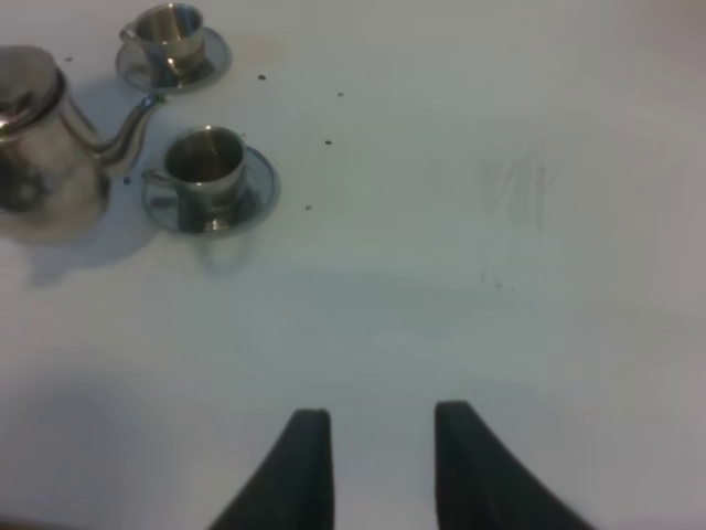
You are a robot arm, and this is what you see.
1. how far the teapot at (38, 156) from the point at (150, 34)
26.1 centimeters
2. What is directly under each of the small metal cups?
A metal saucer
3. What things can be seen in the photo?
A metal teapot, two metal cups on saucers, and dark gripper fingers over a white surface.
4. Is the point at (150, 34) further back in the scene than the point at (94, 165)? Write 1 for yes and 0 for no.
1
5. Who is nearer to the camera, the point at (481, 116) or the point at (151, 382)?
the point at (151, 382)
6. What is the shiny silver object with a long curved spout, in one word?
Teapot
7. Which one is more distant from the lens: the teapot at (38, 156) or the point at (611, 456)?
the teapot at (38, 156)
